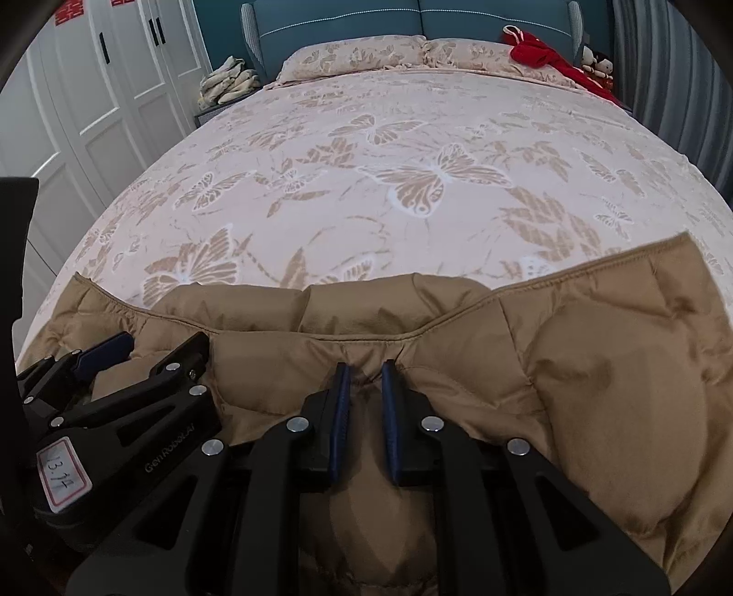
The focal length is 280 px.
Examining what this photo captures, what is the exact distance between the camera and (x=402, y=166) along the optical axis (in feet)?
0.956

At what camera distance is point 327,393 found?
0.093 metres

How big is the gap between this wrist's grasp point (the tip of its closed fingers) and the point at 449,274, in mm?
96

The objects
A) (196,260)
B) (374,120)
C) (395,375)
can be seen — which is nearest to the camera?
(395,375)

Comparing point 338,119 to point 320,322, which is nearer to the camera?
point 320,322

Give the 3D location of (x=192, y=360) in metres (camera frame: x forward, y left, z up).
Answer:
(0.114, 0.083, -0.030)

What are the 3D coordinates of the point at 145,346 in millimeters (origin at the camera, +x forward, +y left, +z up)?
(136, 140, -31)

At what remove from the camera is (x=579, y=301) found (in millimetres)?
115

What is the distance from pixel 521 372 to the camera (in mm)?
102

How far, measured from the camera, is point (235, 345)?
129mm

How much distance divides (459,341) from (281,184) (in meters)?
0.284

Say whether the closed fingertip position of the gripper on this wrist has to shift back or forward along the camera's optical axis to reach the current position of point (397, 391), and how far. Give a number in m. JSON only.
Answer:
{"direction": "back", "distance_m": 0.038}

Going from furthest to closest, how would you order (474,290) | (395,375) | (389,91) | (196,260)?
(389,91)
(196,260)
(474,290)
(395,375)

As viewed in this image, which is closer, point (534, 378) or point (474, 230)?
point (534, 378)

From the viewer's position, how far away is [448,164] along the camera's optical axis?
0.935 ft

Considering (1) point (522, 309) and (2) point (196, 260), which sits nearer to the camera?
(1) point (522, 309)

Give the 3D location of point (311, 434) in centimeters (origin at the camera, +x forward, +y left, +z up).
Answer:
(7.1, 1.5, -3.8)

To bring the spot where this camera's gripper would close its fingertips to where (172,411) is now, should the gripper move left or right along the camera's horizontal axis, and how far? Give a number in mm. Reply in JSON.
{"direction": "left", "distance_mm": 65}

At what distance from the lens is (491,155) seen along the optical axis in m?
0.293

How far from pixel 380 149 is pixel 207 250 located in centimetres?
24.3

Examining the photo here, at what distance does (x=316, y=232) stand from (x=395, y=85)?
26.65 inches

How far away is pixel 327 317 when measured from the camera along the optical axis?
0.134 meters

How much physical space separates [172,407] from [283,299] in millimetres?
85

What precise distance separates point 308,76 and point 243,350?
1.242 meters

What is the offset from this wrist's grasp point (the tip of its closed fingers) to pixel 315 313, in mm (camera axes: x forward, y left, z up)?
(8, 26, 28)

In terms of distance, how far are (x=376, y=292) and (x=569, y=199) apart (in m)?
0.248

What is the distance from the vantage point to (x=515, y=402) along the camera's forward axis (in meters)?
0.101
